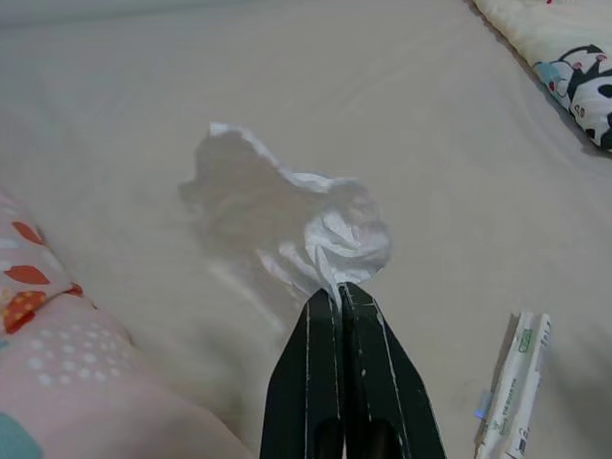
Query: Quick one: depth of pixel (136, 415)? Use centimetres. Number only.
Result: 26.3
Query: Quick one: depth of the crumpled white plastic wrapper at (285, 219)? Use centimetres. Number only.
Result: 12.4
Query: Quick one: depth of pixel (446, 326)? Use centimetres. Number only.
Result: 37.4
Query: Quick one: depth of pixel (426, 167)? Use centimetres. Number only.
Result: 49.7
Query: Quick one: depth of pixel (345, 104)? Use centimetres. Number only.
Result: 57.9
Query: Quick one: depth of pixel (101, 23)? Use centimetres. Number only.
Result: 78.7
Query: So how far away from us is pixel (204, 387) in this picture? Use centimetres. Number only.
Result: 34.5
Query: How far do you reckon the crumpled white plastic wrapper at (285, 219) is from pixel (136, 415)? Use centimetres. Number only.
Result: 21.3
